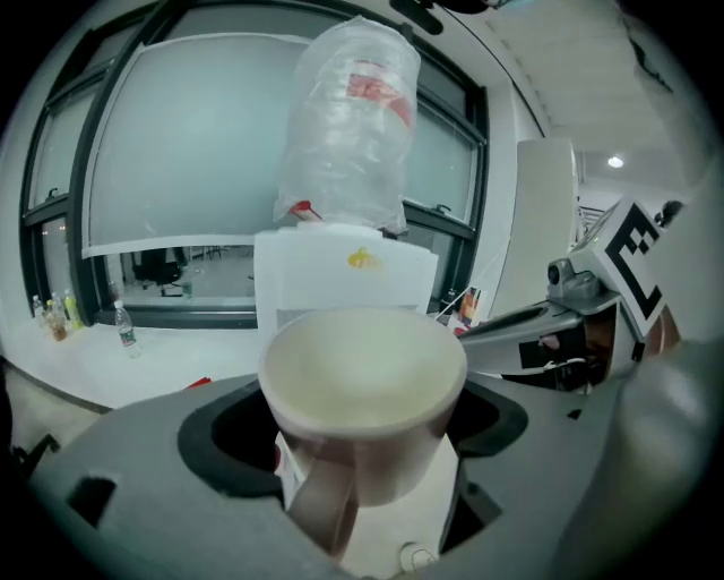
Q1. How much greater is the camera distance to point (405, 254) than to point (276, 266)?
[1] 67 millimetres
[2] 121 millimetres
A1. [1] 67 millimetres

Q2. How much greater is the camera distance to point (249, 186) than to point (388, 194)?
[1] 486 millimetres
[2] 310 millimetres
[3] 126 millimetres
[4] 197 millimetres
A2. [2] 310 millimetres

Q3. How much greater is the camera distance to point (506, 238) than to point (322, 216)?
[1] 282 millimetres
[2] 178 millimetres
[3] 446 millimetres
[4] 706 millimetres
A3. [4] 706 millimetres

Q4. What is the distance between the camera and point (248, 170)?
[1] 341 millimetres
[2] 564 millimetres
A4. [2] 564 millimetres

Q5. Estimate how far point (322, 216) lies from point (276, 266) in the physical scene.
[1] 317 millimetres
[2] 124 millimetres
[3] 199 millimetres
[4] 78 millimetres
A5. [2] 124 millimetres

